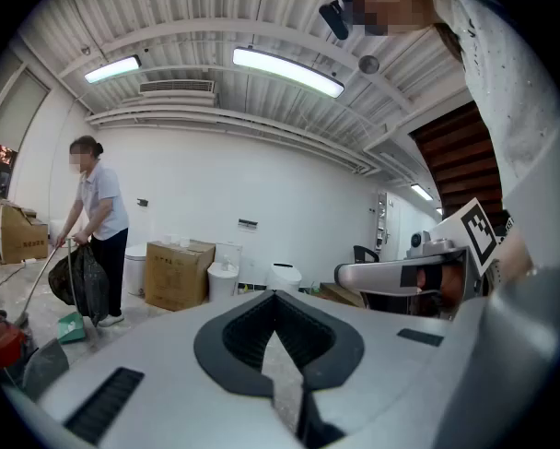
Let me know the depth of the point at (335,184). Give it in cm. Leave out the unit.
261.1
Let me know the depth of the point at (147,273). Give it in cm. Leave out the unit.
97.0
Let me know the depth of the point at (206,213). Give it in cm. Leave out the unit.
195.1
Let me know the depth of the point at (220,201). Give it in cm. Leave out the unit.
201.4
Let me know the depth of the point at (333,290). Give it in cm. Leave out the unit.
205.6
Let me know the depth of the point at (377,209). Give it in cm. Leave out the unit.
292.5
